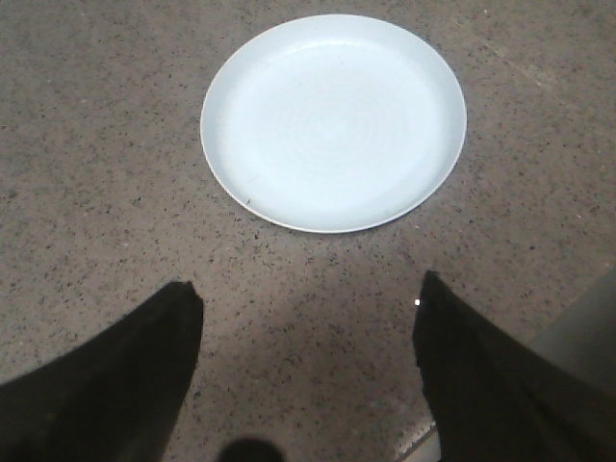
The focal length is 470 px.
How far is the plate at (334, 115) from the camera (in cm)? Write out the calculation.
Actual size ≈ 18.3 cm
Edge pixels: (200, 123), (465, 123)
Size in pixels = 465 - 200 = 265 px
Distance from the camera = focal length × actual size / size in pixels = 470 × 18.3 / 265 = 32.5 cm
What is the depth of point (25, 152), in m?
0.36
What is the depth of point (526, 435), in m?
0.07
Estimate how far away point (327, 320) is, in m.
0.29
